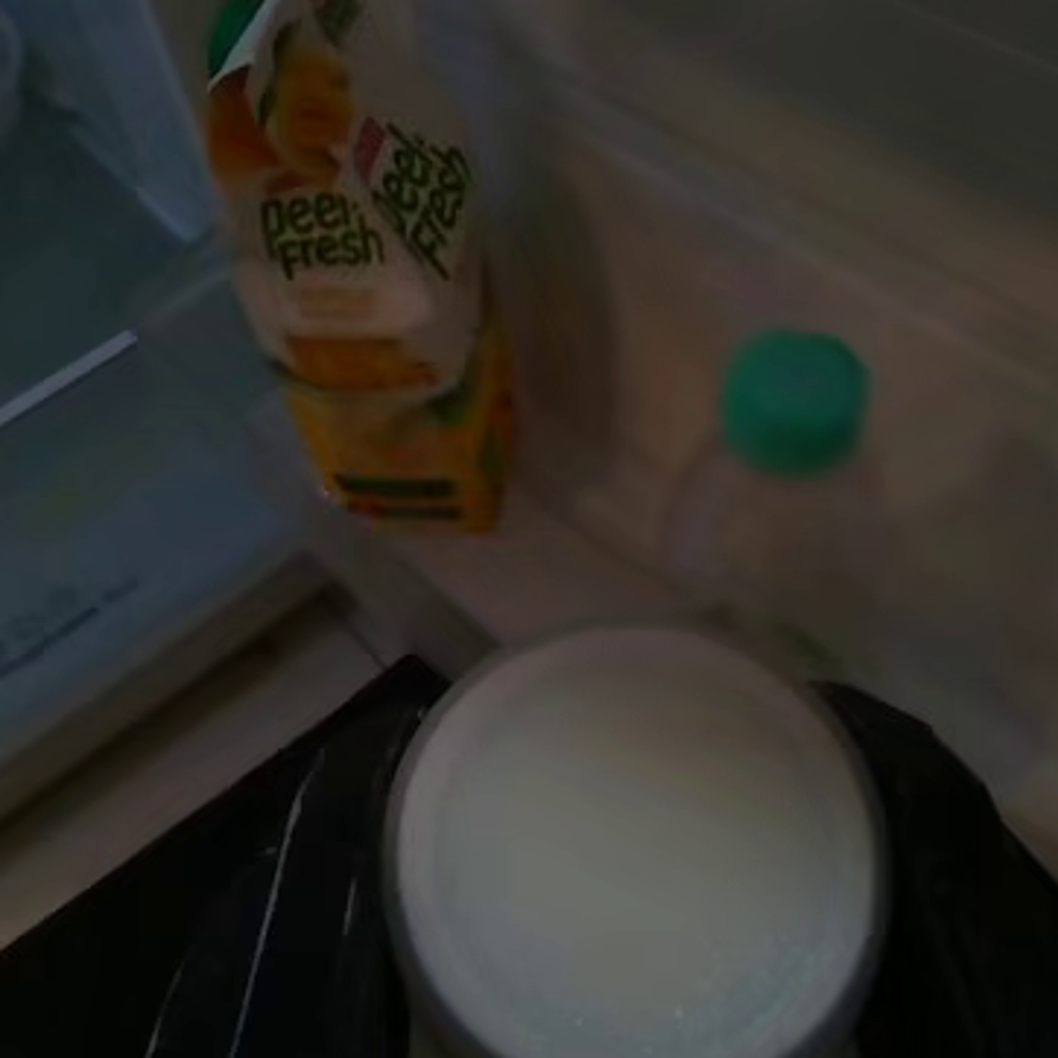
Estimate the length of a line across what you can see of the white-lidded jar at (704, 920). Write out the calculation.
Physical size: about 3.2 cm
Endpoints: (387, 920), (887, 920)
Size in pixels = 887 - 387 = 500 px
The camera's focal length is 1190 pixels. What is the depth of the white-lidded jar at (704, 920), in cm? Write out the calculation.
Distance = focal length * physical size / size in pixels = 1190 * 3.2 / 500 = 7.6 cm
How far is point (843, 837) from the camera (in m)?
0.079
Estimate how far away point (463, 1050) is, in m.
0.074
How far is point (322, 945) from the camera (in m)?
0.074
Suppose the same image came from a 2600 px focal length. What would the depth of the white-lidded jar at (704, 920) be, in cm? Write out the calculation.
Distance = focal length * physical size / size in pixels = 2600 * 3.2 / 500 = 16.6 cm
